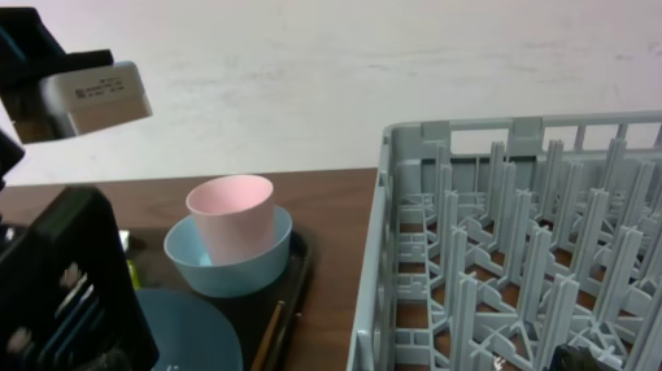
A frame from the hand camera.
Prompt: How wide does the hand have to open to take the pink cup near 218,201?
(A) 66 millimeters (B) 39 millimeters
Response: (A)

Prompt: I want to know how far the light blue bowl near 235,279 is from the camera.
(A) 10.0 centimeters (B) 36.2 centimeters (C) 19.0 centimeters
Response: (B)

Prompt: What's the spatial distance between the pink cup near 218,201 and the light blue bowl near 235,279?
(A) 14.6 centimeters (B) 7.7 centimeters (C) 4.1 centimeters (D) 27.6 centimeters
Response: (B)

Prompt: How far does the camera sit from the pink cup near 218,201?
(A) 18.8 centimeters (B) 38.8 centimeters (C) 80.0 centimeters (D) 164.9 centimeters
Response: (B)

